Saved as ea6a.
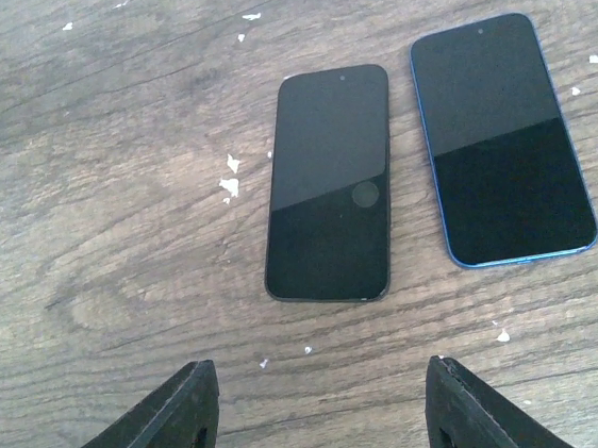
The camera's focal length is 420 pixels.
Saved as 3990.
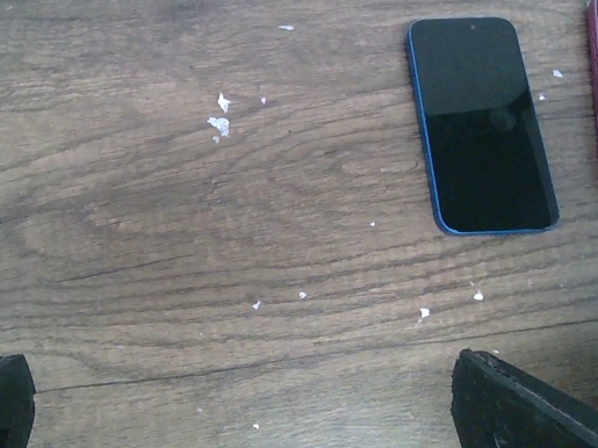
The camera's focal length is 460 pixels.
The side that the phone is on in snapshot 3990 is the right.
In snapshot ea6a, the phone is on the right.
